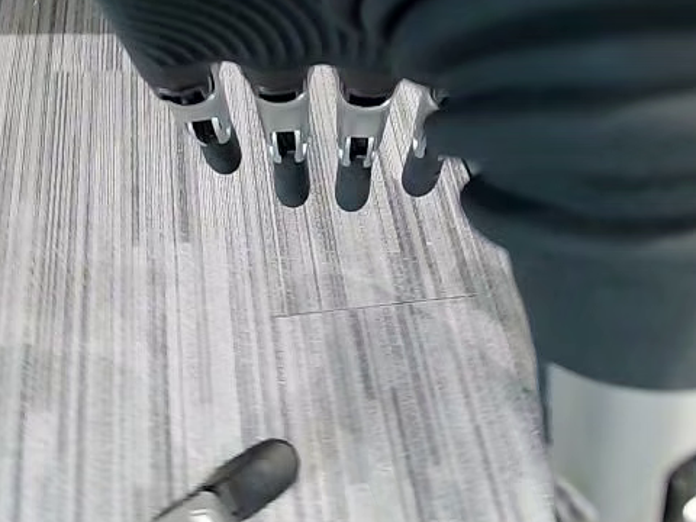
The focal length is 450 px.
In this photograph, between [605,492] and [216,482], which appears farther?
[216,482]

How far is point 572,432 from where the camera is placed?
0.07 metres

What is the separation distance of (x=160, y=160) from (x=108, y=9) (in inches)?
25.68

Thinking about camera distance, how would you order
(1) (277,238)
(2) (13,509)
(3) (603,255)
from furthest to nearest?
(1) (277,238) → (2) (13,509) → (3) (603,255)

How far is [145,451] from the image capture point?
515 millimetres

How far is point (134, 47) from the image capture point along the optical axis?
8.0cm

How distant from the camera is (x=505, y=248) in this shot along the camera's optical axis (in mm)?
70

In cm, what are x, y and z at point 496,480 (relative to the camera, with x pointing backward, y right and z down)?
(-55.7, 18.2, 27.1)

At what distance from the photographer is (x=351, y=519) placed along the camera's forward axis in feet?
1.70

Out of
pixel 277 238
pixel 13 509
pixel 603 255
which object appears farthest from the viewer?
pixel 277 238

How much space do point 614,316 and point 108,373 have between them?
598 millimetres

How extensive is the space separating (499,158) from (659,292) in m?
0.03

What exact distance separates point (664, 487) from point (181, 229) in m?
0.63

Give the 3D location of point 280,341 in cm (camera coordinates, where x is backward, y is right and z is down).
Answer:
(-58.9, -8.9, 10.6)

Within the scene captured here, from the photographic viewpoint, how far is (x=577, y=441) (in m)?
0.07

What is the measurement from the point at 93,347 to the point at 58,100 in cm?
39.0

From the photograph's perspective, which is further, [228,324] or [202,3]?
[228,324]

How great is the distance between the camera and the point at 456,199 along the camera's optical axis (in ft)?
2.35

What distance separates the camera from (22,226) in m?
0.60

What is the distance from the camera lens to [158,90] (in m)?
0.11

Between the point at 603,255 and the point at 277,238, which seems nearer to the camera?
the point at 603,255

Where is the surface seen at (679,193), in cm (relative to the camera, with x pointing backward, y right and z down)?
(-5.2, 3.7, -0.7)

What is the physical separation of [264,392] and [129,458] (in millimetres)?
169
